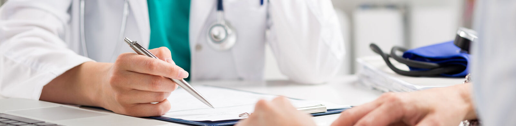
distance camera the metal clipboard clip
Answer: 62.1 cm
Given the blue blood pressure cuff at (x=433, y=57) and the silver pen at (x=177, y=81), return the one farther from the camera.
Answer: The blue blood pressure cuff
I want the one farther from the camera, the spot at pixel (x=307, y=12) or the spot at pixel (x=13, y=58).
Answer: The spot at pixel (x=307, y=12)
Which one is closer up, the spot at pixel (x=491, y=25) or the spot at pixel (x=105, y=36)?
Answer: The spot at pixel (x=491, y=25)
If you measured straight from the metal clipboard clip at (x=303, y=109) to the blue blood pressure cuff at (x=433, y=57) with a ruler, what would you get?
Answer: 35.3 cm
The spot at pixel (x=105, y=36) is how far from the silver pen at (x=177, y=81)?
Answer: 44.7 cm
